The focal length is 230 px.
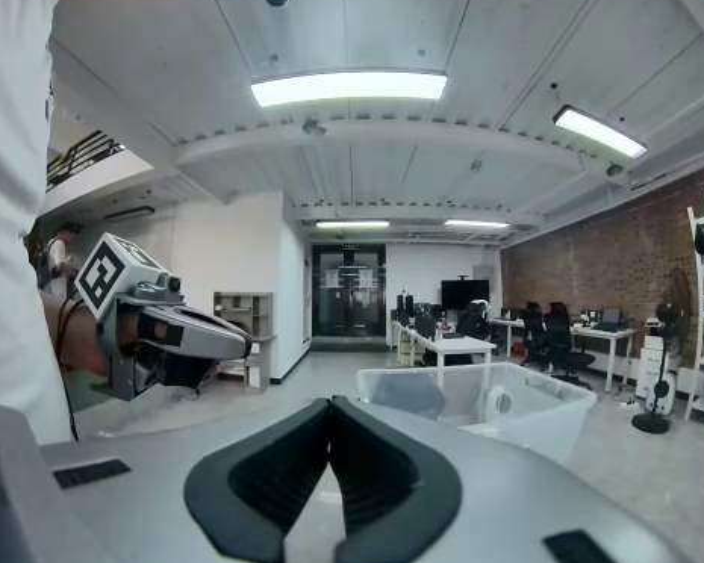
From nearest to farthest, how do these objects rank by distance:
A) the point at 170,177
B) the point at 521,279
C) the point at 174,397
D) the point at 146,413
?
the point at 146,413 < the point at 174,397 < the point at 170,177 < the point at 521,279

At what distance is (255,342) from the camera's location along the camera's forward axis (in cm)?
266.4

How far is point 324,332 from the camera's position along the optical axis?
17.386ft

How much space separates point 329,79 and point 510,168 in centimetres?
272.1

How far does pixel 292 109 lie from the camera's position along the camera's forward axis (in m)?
1.788

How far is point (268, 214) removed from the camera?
3268mm

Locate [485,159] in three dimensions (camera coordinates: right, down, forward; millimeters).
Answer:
(1669, -1518, 2489)

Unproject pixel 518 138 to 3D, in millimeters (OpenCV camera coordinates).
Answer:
(1764, -1505, 1928)

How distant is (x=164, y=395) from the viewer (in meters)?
2.099

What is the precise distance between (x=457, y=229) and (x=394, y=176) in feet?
7.846

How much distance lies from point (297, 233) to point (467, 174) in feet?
9.825

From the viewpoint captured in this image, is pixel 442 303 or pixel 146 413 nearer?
pixel 146 413

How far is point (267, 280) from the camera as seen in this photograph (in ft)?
10.388

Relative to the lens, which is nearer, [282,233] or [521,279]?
[282,233]

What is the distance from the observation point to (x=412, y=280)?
5335 mm

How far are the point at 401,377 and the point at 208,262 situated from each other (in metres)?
3.477

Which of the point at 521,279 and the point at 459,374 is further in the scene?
the point at 521,279

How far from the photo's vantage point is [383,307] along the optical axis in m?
5.296

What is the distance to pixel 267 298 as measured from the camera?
10.150 feet

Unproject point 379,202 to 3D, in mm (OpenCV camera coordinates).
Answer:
(488, -1402, 3938)

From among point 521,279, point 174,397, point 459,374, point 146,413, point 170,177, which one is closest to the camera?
point 459,374

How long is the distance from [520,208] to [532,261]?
4.208ft

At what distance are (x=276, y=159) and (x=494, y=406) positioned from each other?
307.7 centimetres
